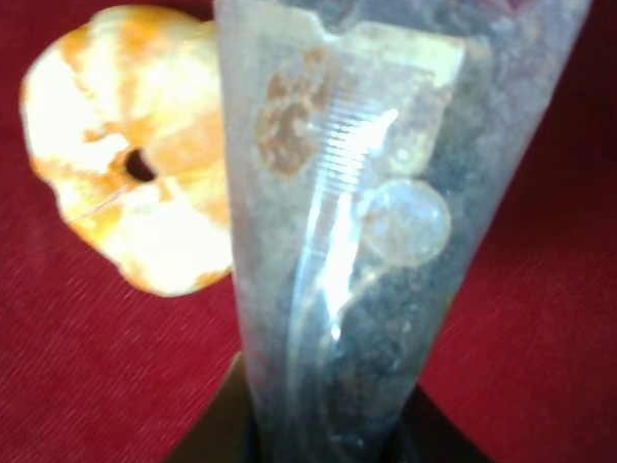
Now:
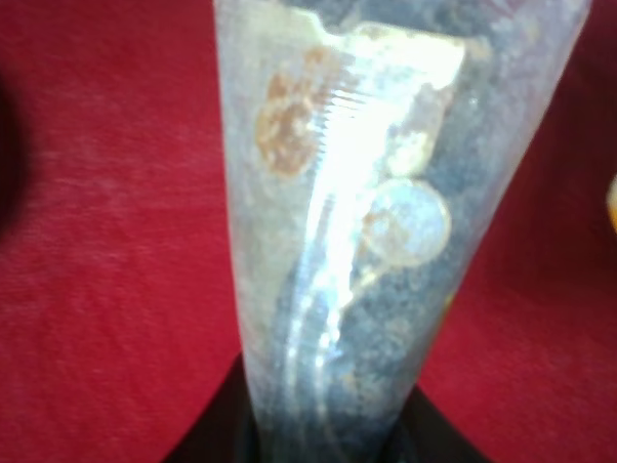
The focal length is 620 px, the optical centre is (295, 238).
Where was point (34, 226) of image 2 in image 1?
out of view
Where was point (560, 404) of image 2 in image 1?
[180, 429]
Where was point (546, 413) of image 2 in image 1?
[173, 443]
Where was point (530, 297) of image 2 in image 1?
[85, 341]
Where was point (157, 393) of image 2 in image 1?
out of view
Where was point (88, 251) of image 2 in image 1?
out of view
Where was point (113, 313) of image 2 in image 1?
out of view
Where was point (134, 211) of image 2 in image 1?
out of view
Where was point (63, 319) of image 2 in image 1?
out of view
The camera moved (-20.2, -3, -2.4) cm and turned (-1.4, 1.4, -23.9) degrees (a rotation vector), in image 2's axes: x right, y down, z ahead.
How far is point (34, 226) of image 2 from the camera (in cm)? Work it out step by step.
Same point in image 1: out of view, so can't triangulate
Depth ≈ 27.3 cm
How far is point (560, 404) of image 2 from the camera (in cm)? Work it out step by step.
Same point in image 1: (180, 429)
Lens distortion: small
Corrected for the turn = (180, 429) rotated by (1.4, -1.4, 23.9) degrees = (101, 348)
Disparity in x = 101 - 560 = -459 px
Pixels from centre = 101 - 295 = -194 px
Depth = (focal length · move right - pixels from centre · move ahead) / disparity = (620 · (-20.2) - (-194) · (-2.4)) / (-459) = (-12524 - 465.6) / (-459) = -12989.6 / (-459) = 28.3 cm
